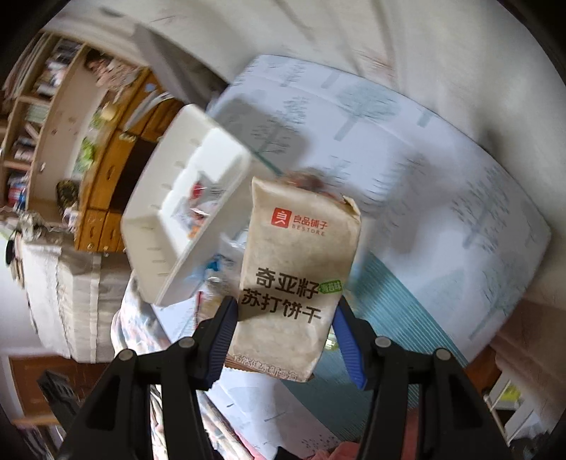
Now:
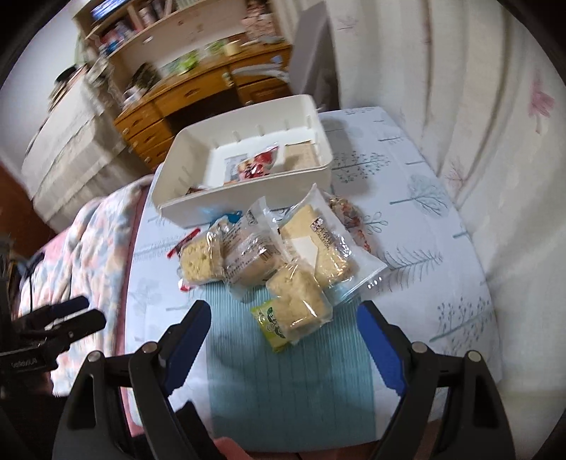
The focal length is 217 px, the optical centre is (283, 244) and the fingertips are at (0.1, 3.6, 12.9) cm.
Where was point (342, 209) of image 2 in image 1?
[295, 185]
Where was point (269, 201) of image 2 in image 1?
[228, 232]
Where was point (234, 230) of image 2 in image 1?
[224, 280]
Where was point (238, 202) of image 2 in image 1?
[208, 249]
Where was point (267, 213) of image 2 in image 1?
[235, 244]
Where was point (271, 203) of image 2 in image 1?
[231, 232]
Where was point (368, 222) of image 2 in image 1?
[330, 174]
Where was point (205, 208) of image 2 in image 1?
[190, 276]
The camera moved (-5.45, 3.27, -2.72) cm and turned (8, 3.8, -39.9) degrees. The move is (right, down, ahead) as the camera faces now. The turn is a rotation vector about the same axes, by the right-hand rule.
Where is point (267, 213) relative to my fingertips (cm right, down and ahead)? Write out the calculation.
Same point in image 1: (235, 244)
Lens distortion: small
With the camera's turn undone = (235, 244) rotated by (-8, -3.8, 39.9) degrees = (222, 236)
Disparity in x = 222 - 267 = -45 px
Pixels from centre = 222 - 283 = -61 px
Depth = (focal length * move right - pixels from centre * move ahead) / disparity = (217 * (-5.45) - (-61) * (-2.72)) / (-45) = (-1182.65 - 165.92) / (-45) = -1348.57 / (-45) = 30.0 cm
Right of the camera = (x - centre x) * depth / focal length = (267 - 283) * 30.0 / 217 = -2.2 cm
Down from the camera = (y - centre y) * depth / focal length = (213 - 244) * 30.0 / 217 = -4.3 cm
From the fingertips = (right, down, depth) - fingertips = (-2.2, -4.3, 30.0) - (0.1, 3.6, 12.9) = (-2.3, -7.9, 17.1) cm
Between the fingers? no
